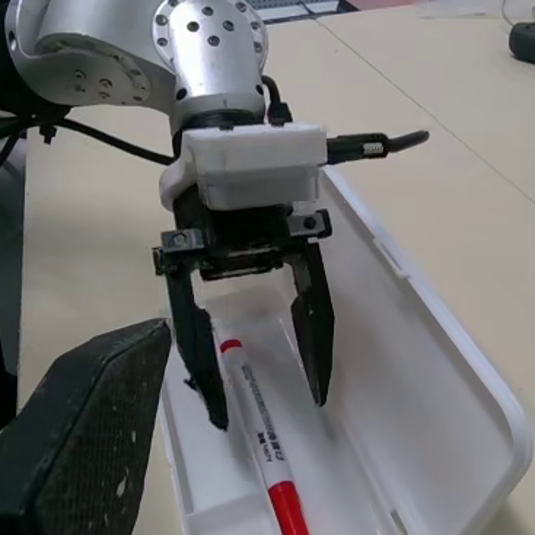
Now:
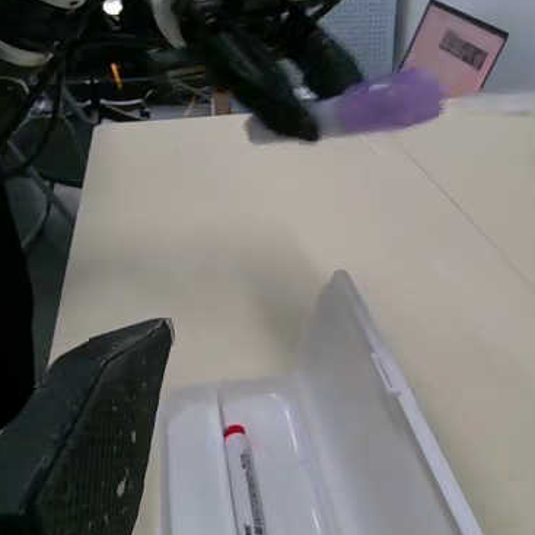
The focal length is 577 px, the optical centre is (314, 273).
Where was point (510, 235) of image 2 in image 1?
[483, 134]
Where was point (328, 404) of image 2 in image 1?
hidden
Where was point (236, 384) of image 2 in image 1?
[226, 300]
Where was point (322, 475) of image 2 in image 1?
hidden
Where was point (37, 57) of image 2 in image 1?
moved
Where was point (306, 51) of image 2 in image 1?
moved
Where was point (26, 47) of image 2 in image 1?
moved
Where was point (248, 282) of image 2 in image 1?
hidden
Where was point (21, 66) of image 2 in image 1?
moved
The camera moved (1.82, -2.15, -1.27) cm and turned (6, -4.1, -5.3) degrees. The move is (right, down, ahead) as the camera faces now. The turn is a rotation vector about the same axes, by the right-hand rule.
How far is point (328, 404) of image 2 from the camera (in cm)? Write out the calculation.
Same point in image 1: hidden, so can't triangulate
Depth by eye ≈ 33.6 cm
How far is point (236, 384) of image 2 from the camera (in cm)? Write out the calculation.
Same point in image 1: (226, 300)
Lens distortion: small
Corrected for the turn = (226, 300) rotated by (-6, 4.1, 5.3) degrees = (262, 354)
Disparity in y = 354 - 384 = -30 px
Pixels from centre = 354 - 273 = 81 px
Depth = (focal length · move down - pixels from centre · move ahead) / disparity = (577 · (-2.15) - 81 · (-1.27)) / (-30) = (-1240.55 - (-102.87)) / (-30) = -1137.68 / (-30) = 37.9 cm
